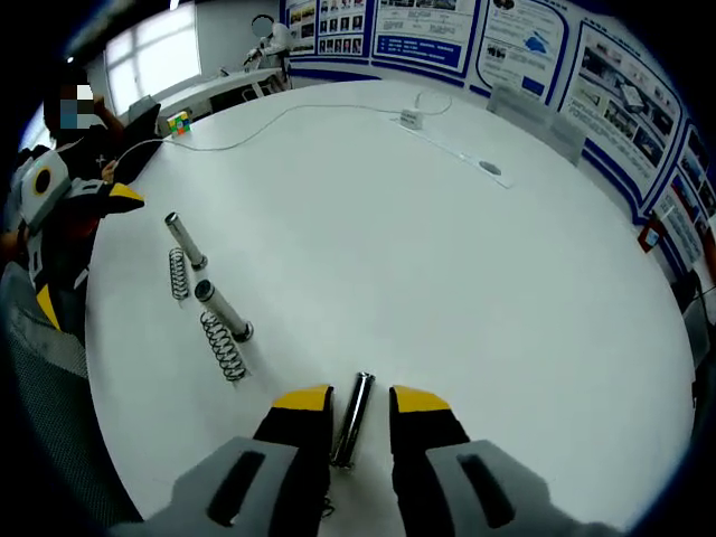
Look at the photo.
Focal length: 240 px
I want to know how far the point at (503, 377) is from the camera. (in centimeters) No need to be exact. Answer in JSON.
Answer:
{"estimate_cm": 14}
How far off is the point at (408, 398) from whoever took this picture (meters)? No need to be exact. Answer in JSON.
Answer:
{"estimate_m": 0.09}
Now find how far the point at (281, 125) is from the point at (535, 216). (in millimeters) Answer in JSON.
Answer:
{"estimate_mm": 444}
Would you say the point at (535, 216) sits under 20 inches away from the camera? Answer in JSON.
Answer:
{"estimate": true}
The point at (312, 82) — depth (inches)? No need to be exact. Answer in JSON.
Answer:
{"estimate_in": 108}
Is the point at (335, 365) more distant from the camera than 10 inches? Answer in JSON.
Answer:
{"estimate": false}
